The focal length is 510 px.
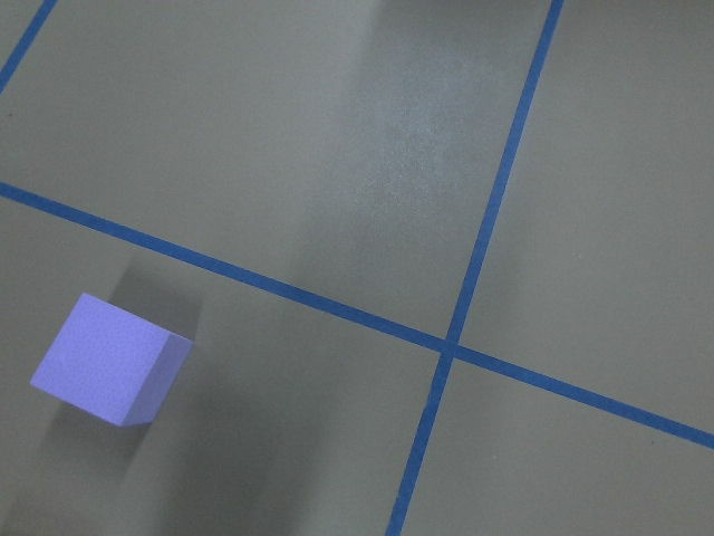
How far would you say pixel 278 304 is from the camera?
1.267 feet

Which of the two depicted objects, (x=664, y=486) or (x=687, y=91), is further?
(x=687, y=91)

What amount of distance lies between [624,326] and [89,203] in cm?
42.4

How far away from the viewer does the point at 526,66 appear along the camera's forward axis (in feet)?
1.472

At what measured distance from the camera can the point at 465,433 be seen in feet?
1.231

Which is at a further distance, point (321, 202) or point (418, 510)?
point (321, 202)

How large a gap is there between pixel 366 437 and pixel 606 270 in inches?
9.07

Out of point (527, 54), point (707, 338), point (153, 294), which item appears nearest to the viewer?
point (153, 294)

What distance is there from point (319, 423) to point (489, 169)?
0.242 metres

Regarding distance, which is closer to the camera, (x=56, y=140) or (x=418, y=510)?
(x=418, y=510)

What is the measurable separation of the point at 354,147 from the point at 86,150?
0.210m

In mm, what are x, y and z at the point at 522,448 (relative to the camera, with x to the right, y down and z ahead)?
(121, 133, 376)

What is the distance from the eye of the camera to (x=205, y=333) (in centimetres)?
37.7

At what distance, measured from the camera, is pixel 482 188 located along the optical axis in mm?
420

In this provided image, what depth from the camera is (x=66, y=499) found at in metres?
0.345

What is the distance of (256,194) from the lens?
1.325 ft

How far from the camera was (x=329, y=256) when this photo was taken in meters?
0.397

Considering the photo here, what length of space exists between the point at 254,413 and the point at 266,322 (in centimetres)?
6.6

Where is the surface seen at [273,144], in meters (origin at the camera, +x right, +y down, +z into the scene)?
(-0.067, -0.098, 0.414)

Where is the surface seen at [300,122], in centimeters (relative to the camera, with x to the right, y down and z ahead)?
(-4.6, -11.7, 42.1)

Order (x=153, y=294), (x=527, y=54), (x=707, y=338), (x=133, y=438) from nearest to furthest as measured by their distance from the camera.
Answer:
1. (x=133, y=438)
2. (x=153, y=294)
3. (x=707, y=338)
4. (x=527, y=54)

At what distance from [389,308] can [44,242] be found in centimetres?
26.3

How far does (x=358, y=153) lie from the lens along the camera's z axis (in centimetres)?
41.8
